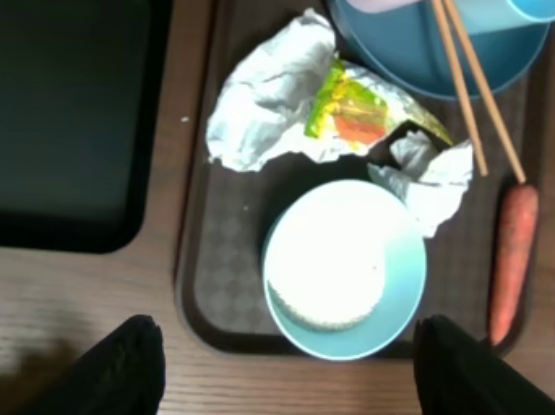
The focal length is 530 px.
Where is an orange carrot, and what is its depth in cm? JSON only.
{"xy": [516, 224], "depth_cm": 42.9}
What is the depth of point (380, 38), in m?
0.414
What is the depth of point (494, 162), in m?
0.452
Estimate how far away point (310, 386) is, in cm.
39.3
